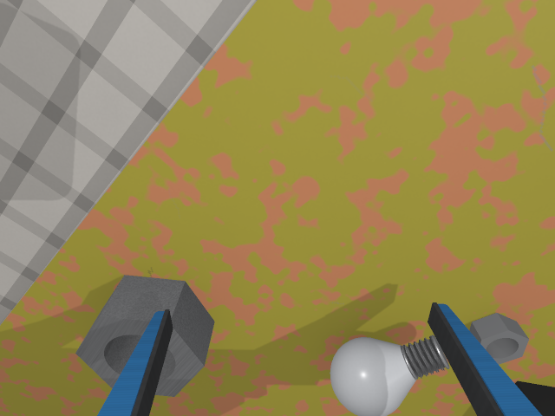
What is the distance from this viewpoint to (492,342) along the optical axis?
0.466ft

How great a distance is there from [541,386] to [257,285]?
0.13 meters

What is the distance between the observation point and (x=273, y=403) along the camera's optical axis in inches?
6.64

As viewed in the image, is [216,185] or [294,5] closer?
[294,5]

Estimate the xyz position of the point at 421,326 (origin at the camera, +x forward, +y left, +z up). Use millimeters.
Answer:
(141, -55, -45)

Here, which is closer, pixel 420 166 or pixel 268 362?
pixel 420 166

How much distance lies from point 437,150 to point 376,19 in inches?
1.57

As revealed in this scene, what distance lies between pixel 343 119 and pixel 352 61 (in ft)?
0.05

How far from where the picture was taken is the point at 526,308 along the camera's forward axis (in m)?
0.14

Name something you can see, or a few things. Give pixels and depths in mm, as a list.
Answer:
- bulb (381, 373): 124 mm
- nut (134, 319): 116 mm

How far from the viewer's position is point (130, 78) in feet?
0.33

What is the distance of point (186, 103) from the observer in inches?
4.00

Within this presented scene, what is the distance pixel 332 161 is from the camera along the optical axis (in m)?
0.11

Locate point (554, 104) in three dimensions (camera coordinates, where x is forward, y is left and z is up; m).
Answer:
(0.099, -0.073, 0.027)

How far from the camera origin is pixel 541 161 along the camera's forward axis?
0.352ft

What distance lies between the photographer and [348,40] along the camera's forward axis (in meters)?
0.09

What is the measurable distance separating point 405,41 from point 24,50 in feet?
0.33
